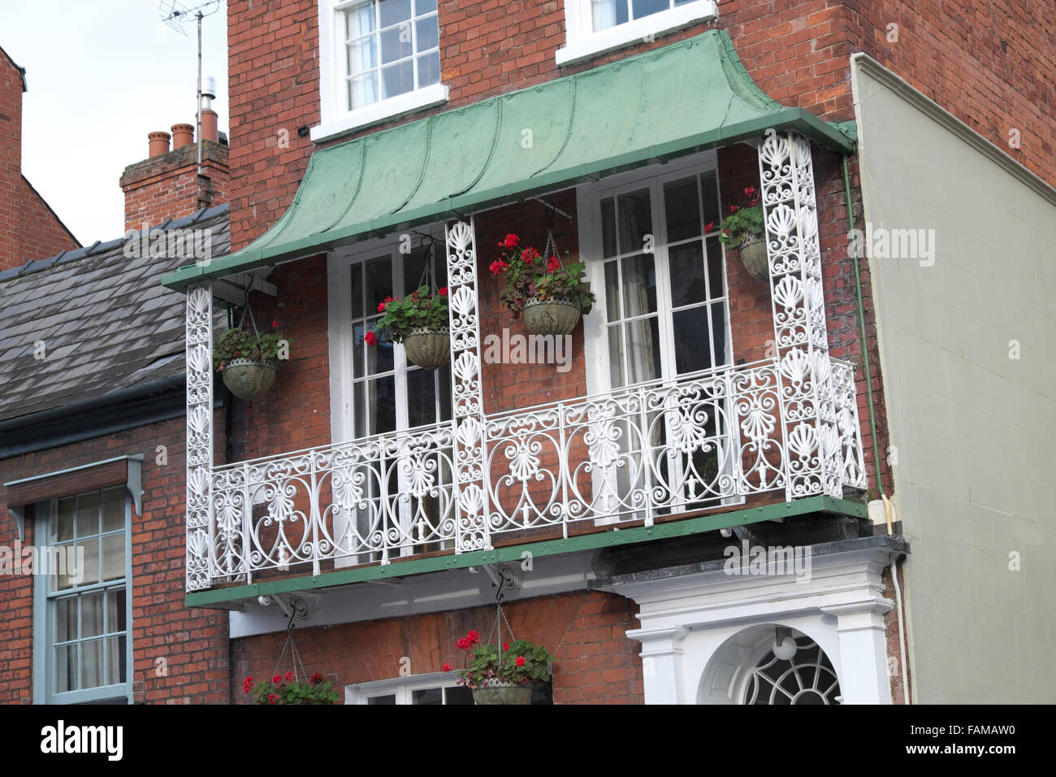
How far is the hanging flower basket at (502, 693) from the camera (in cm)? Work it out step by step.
Opposite edges: (472, 694), (531, 694)
Physical size ≈ 40.1 cm
Size in the image = 531 - 472 = 59 px
Focal length ≈ 1510 px
Depth = focal length × physical size / size in the image = 1510 × 40.1 / 59 = 1026.3 cm
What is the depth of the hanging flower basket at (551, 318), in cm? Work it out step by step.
Opposite edges: (522, 317), (581, 315)
Physical size ≈ 40.9 cm
Size in the image = √((581 - 522)² + (317 - 315)²) = 59 px
Depth = focal length × physical size / size in the image = 1510 × 40.9 / 59 = 1046.8 cm
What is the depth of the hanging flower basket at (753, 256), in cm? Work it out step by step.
Opposite edges: (753, 235), (757, 280)
Physical size ≈ 29.8 cm
Size in the image = √((757 - 753)² + (280 - 235)²) = 45 px
Depth = focal length × physical size / size in the image = 1510 × 29.8 / 45 = 1000.0 cm
